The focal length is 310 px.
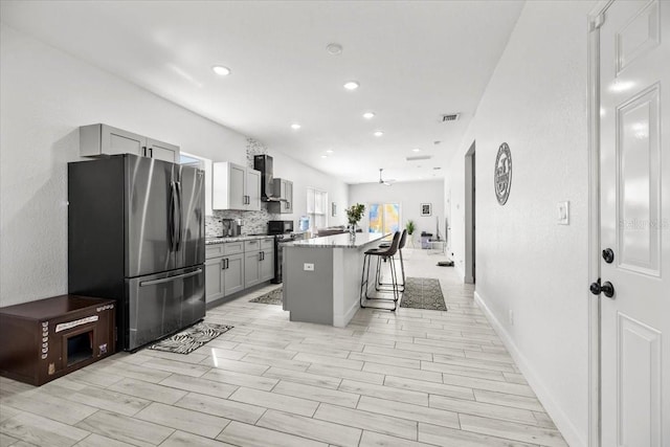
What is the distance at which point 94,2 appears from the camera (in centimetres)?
231

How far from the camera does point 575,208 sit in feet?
5.22

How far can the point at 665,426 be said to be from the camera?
3.43 ft

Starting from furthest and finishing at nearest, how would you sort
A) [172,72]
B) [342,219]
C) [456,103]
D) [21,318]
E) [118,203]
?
[342,219] → [456,103] → [172,72] → [118,203] → [21,318]

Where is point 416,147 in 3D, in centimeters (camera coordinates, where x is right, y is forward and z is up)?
(180, 676, 169)

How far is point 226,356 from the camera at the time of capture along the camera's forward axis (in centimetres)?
272

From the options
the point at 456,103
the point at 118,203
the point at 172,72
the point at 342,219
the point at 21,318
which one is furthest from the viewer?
the point at 342,219

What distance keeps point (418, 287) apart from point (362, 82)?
3.50 meters

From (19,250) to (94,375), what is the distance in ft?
4.31

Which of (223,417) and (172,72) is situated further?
(172,72)

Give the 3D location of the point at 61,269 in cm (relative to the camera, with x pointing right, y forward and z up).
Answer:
(-266, 297, -45)

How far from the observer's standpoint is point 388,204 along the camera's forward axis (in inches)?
516

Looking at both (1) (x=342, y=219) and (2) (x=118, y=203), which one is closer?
(2) (x=118, y=203)

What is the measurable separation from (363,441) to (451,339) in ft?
5.69

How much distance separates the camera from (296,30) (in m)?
2.65

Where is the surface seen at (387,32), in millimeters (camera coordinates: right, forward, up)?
(465, 2689, 1677)

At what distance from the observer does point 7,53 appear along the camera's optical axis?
8.47ft

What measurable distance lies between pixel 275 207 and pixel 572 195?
552cm

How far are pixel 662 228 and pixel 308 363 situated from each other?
2346mm

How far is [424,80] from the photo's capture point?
358 centimetres

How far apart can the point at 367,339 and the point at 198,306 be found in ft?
6.54

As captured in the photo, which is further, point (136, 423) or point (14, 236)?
point (14, 236)

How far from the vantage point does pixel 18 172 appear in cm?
265
